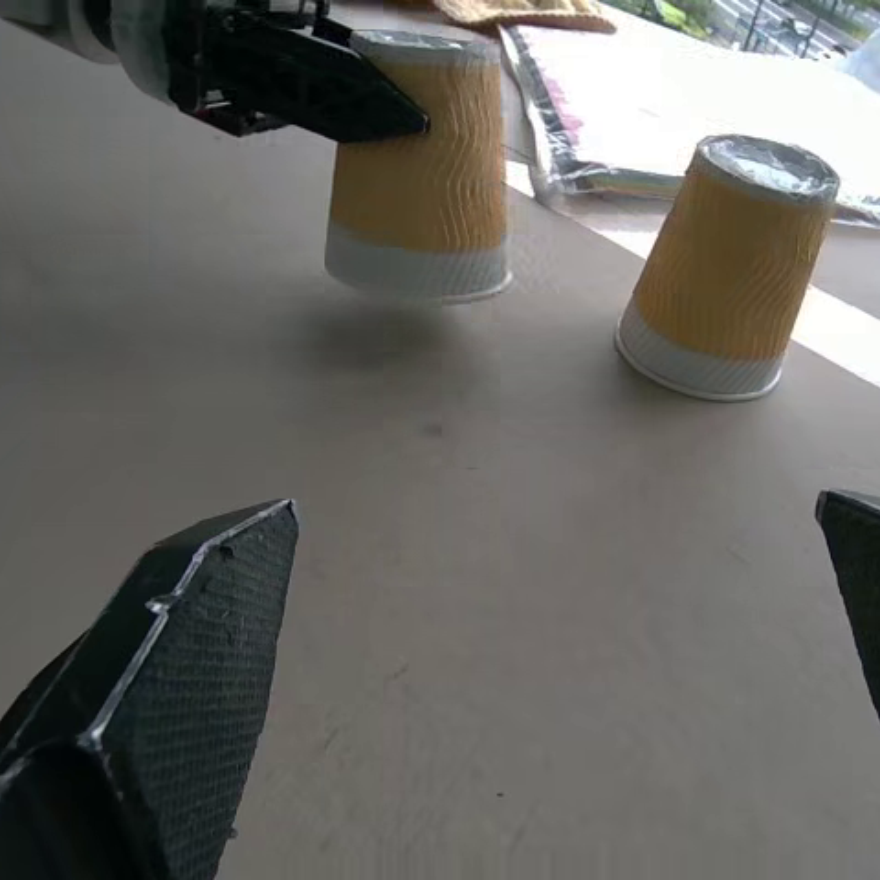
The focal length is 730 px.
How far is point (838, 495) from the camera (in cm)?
9.4
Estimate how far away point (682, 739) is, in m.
0.171
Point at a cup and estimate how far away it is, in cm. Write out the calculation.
Pixel: (706, 325)
Edge pixels: (685, 393), (765, 140)
Apparent size = sqrt((765 - 685)^2 + (393 - 140)^2) = 265 px
Actual size ≈ 9.8 cm
Depth = focal length * actual size / apparent size = 730 * 9.8 / 265 = 27.0 cm
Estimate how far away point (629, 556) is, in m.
0.213
